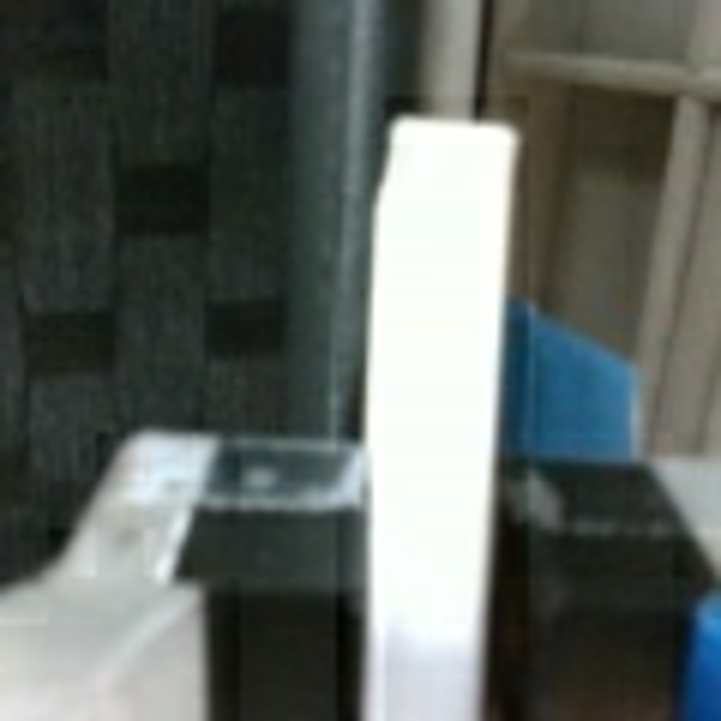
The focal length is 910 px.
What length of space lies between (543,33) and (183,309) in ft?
0.80

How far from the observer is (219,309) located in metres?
0.39

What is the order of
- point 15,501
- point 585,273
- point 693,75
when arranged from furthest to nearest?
point 15,501 > point 585,273 > point 693,75

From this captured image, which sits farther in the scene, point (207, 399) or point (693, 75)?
point (207, 399)

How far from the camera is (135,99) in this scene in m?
0.34

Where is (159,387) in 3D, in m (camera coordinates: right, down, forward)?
(-0.101, -0.001, 0.399)

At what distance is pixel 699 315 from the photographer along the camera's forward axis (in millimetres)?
141

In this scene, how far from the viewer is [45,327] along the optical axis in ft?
1.21

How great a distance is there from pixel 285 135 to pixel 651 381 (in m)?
0.25

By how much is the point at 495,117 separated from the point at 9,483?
30.2 cm

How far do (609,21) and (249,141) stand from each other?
0.689 ft

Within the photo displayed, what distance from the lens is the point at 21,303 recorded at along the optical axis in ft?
1.18

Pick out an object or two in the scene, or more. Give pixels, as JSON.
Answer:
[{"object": "tall white slab", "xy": [435, 423]}]

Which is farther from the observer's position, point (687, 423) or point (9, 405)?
point (9, 405)

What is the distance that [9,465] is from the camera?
0.39 m

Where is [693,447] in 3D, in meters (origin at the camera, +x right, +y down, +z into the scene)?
(0.047, 0.009, 0.140)

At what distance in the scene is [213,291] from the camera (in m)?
0.39

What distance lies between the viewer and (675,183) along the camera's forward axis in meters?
0.14
